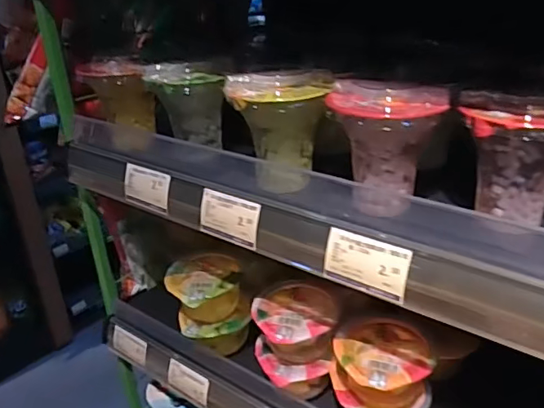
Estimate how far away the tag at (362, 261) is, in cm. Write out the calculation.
Endpoints: (324, 252), (407, 278)
True size ≈ 6.4 cm
Size in the image = √((407 − 324)² + (278 − 252)²) = 87 px
Focal length ≈ 510 px
Distance from the camera = focal length × true size ÷ size in the image = 510 × 6.4 ÷ 87 = 37.5 cm
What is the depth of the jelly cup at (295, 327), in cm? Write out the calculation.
Endpoints: (250, 313), (340, 313)
True size ≈ 9.3 cm
Size in the image = 340 − 250 = 90 px
Distance from the camera = focal length × true size ÷ size in the image = 510 × 9.3 ÷ 90 = 52.7 cm
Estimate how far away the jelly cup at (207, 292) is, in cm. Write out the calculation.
Endpoints: (164, 287), (240, 287)
True size ≈ 8.7 cm
Size in the image = 240 − 164 = 76 px
Distance from the camera = focal length × true size ÷ size in the image = 510 × 8.7 ÷ 76 = 58.4 cm
